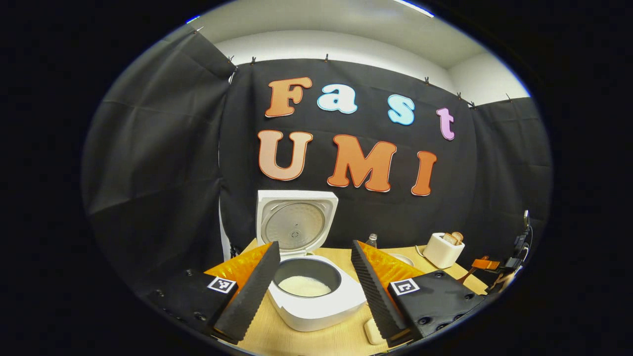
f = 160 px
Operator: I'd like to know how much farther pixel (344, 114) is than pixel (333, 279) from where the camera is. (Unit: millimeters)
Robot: 405
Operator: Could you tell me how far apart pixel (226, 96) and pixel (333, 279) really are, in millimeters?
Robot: 1248
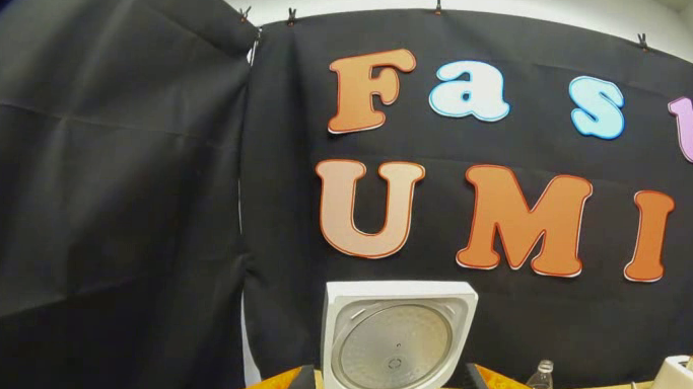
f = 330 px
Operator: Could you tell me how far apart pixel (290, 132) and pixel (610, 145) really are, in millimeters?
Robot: 980
